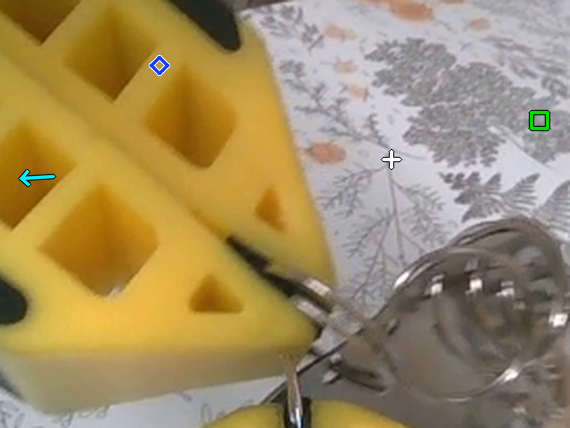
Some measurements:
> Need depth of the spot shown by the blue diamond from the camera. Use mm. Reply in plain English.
Somewhere near 99 millimetres.
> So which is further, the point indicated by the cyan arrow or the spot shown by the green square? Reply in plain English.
That's the spot shown by the green square.
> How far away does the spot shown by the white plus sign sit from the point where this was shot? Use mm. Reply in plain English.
456 millimetres.
